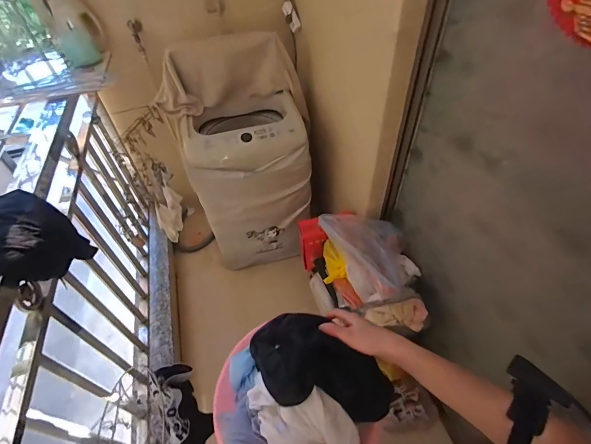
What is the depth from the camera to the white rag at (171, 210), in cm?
130.8
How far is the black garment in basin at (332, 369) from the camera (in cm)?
50.5
